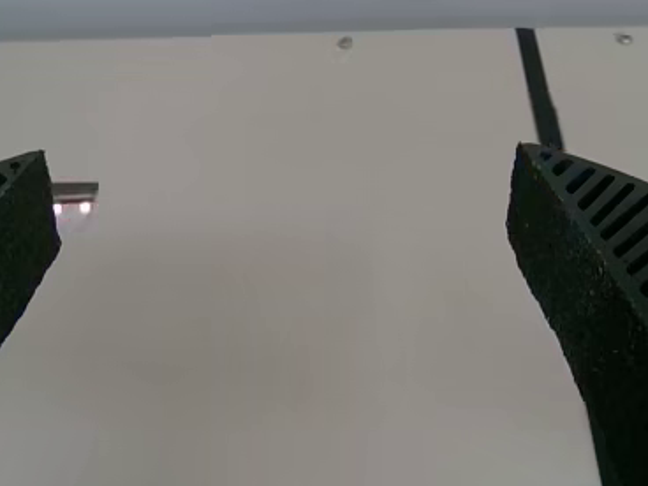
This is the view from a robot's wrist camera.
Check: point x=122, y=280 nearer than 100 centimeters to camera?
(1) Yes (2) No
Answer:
(1) Yes
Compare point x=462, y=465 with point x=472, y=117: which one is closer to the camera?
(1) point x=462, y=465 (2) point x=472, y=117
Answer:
(1) point x=462, y=465
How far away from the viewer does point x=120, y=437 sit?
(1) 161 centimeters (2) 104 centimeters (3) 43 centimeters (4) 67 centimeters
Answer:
(3) 43 centimeters
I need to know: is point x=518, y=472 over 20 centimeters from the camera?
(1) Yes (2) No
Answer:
(1) Yes
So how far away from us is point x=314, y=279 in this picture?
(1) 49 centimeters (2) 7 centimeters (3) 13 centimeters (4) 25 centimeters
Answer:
(1) 49 centimeters
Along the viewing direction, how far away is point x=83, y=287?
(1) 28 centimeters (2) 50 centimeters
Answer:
(2) 50 centimeters
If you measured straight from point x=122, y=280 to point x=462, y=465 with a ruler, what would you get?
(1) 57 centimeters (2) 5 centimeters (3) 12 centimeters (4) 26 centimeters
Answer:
(4) 26 centimeters
